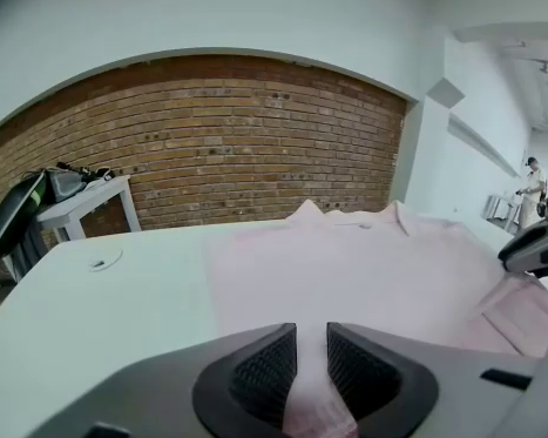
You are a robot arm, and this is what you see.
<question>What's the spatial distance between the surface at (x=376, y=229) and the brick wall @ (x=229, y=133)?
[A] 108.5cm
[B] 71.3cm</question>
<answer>A</answer>
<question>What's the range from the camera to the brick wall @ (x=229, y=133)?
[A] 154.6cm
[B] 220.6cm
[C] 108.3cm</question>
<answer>C</answer>
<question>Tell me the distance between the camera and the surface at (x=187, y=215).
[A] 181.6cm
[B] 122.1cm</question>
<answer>B</answer>
